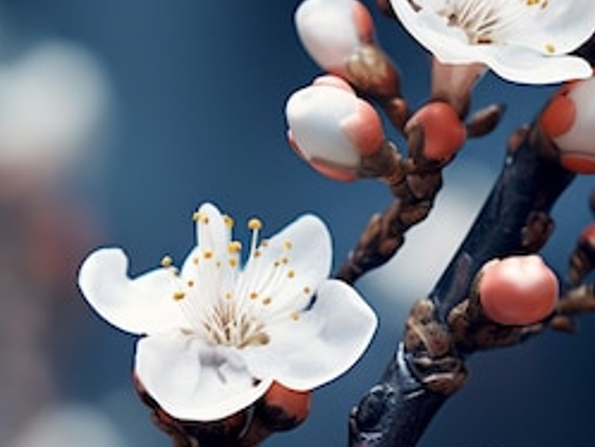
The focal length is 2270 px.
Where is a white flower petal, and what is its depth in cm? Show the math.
Location: (197, 376)
Edge pixels: (137, 357), (261, 395)
Span in the image = √((261 - 137)² + (395 - 357)²) = 130 px
Physical span ≈ 1.1 cm
Depth = focal length · physical span / span in the image = 2270 · 1.1 / 130 = 19.2 cm
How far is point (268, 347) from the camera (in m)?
0.205
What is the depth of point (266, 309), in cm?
20.9
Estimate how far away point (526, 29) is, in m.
0.208
